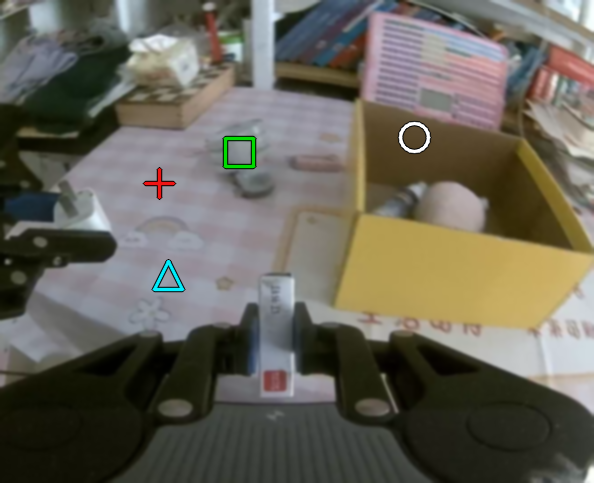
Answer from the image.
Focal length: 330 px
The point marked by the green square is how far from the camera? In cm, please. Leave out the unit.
40.0
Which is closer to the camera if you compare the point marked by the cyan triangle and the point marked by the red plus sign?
point marked by the cyan triangle
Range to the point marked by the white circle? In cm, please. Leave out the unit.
39.2
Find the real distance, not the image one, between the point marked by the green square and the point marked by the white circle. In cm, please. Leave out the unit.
22.3
